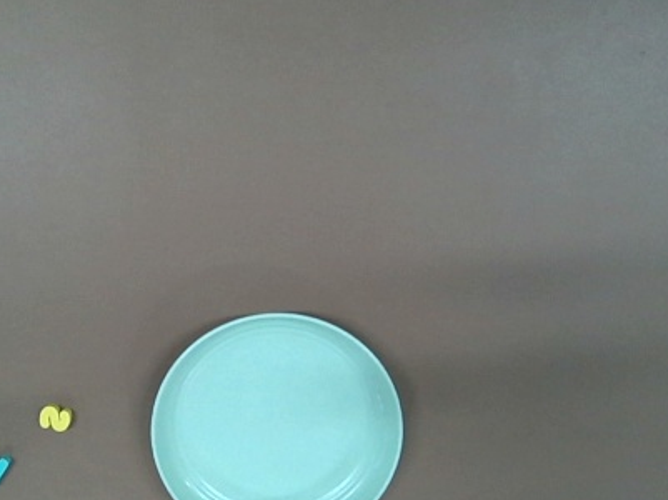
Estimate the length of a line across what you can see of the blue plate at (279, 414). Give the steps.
Real span ≈ 19.7 cm
Edges: (152, 430), (402, 430)
Apparent span = 402 − 152 = 250 px
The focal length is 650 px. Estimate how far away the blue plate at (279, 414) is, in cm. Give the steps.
Depth = focal length × real span ÷ apparent span = 650 × 19.7 ÷ 250 = 51.2 cm
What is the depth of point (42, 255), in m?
0.50
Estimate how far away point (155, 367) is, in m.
0.52
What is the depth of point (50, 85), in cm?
47.5
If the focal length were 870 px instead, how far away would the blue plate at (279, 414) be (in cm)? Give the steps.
Depth = focal length × real span ÷ apparent span = 870 × 19.7 ÷ 250 = 68.6 cm
